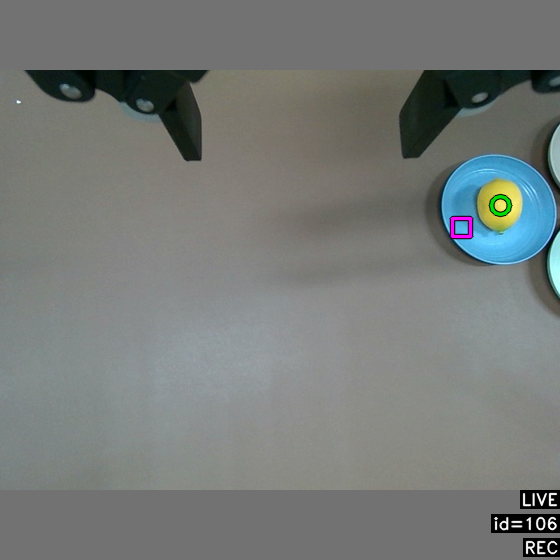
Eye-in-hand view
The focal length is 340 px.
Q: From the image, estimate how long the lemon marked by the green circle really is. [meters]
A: 0.090
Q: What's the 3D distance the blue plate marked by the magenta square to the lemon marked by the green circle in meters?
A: 0.067
